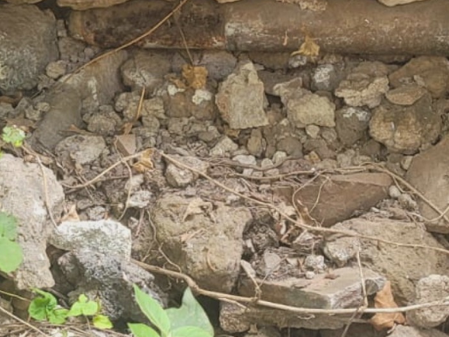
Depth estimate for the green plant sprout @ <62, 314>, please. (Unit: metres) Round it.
1.51 metres

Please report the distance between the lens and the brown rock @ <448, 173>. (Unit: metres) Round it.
1.66 metres

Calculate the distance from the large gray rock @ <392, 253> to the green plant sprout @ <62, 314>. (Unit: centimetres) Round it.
42 centimetres

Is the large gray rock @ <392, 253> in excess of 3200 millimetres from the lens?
nope

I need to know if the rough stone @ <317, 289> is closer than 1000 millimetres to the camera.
nope

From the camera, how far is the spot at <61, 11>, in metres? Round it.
1.74 metres

